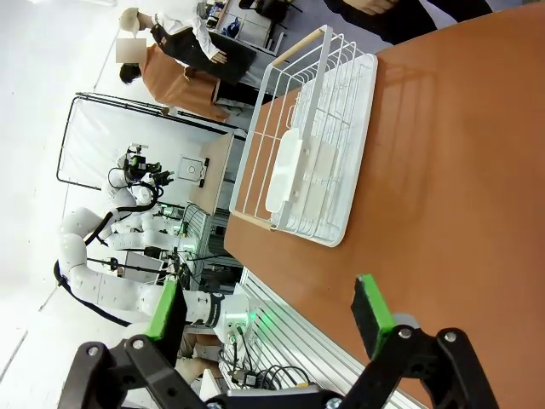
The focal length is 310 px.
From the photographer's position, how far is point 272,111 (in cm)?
106.3

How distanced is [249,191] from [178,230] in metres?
1.947

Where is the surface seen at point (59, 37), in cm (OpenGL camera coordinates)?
(-289.3, 234.7, -296.1)

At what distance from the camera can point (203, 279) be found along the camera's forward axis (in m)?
2.189

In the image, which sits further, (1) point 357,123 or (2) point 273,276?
(2) point 273,276

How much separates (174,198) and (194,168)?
3.568ft

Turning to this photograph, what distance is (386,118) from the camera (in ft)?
1.788

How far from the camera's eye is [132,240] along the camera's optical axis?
194.1 cm

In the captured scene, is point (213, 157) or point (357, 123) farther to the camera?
point (213, 157)

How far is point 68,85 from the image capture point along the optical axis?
123.02 inches

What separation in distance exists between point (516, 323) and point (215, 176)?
2.106 m

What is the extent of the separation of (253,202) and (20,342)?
11.029ft

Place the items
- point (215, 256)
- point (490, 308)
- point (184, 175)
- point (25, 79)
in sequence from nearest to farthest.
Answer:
point (490, 308)
point (215, 256)
point (184, 175)
point (25, 79)

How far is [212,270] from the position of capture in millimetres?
2226

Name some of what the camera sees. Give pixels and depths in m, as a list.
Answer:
- rack (311, 144): 0.549 m

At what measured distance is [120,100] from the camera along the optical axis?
3.169m

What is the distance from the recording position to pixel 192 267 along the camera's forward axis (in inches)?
82.27

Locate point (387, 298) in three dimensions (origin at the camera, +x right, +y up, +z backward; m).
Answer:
(0.183, -0.142, -0.459)
